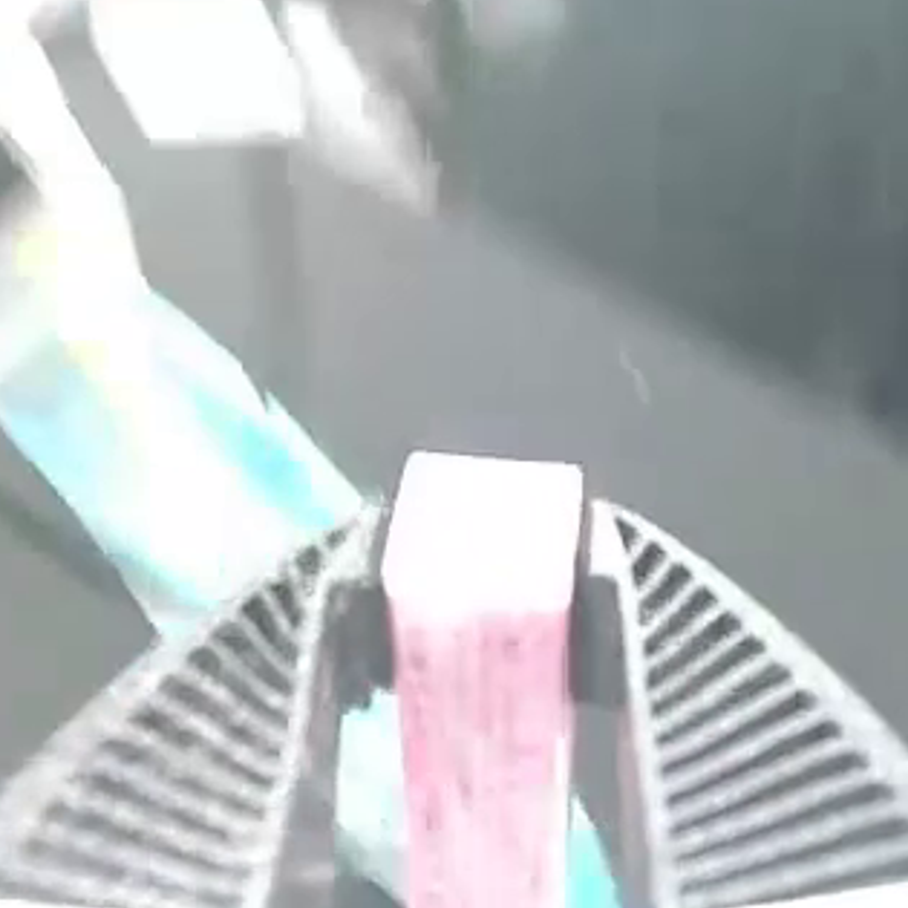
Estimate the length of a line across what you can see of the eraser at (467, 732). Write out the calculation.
Actual size ≈ 1.7 cm
Edge pixels: (403, 730), (573, 737)
Size in pixels = sqrt((573 - 403)^2 + (737 - 730)^2) = 170 px
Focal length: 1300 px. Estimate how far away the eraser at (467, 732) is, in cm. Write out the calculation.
Depth = focal length * actual size / size in pixels = 1300 * 1.7 / 170 = 13.0 cm
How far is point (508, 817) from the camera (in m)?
0.13
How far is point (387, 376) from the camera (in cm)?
57.1
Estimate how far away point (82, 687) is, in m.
0.42
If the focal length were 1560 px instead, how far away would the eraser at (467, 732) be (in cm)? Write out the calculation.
Depth = focal length * actual size / size in pixels = 1560 * 1.7 / 170 = 15.6 cm
